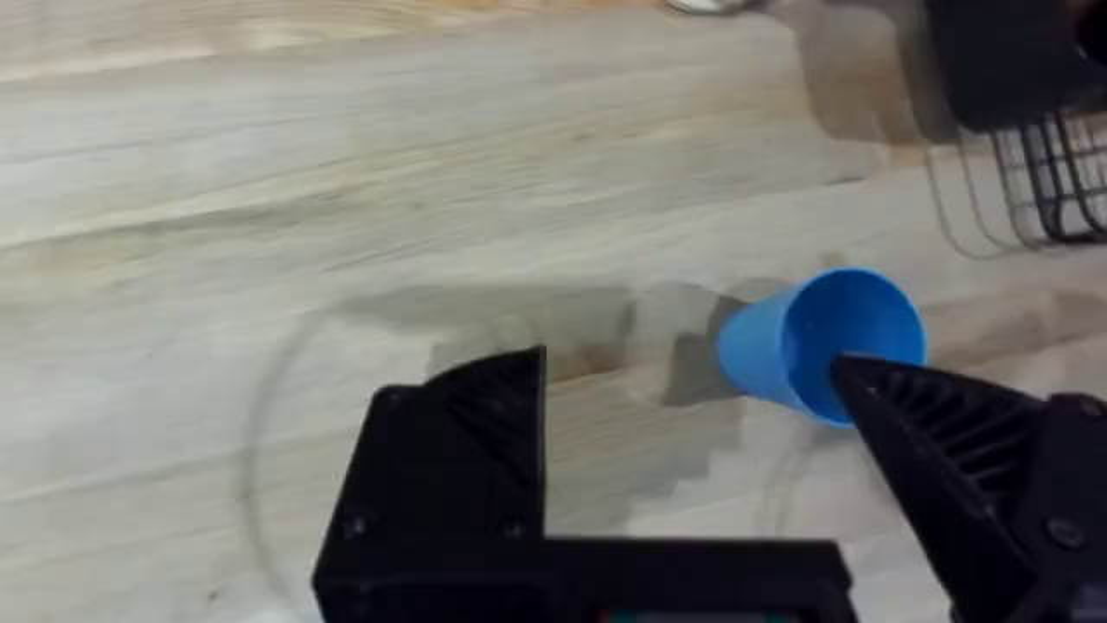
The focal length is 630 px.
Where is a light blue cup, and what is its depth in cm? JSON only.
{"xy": [813, 343], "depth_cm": 37.2}
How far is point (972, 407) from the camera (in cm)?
13.7
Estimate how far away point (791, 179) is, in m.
0.409
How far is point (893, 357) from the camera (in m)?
0.316
